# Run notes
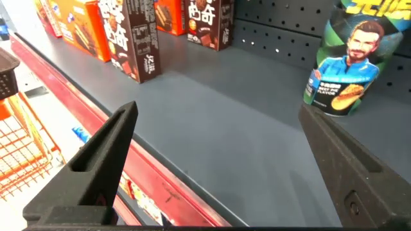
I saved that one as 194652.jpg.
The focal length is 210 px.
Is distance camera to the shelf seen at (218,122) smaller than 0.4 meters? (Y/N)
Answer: Y
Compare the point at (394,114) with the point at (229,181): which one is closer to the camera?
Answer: The point at (229,181), it seems.
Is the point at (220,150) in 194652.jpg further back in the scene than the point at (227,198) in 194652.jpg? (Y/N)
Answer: Y
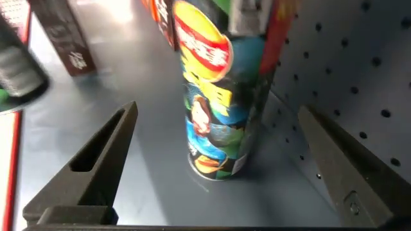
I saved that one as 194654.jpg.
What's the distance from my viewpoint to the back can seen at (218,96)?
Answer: Looks like 0.131 meters.
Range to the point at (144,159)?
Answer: About 0.250 meters from the camera.
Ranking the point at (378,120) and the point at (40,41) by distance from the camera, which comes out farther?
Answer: The more distant is the point at (40,41).
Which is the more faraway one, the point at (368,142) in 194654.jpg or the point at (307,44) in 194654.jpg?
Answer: The point at (307,44) in 194654.jpg is further away.
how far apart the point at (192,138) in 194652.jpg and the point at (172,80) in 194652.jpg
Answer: About 0.131 meters.
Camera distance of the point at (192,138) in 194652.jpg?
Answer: Somewhere near 0.235 meters.
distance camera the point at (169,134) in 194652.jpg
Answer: The point at (169,134) in 194652.jpg sits about 0.243 meters away.
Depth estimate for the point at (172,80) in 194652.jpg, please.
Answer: Somewhere near 0.332 meters.
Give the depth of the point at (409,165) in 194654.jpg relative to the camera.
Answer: Somewhere near 0.138 meters.
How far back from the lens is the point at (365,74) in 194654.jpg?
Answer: 0.145 meters or so.
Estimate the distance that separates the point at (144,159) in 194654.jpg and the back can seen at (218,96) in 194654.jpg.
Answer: approx 0.157 meters
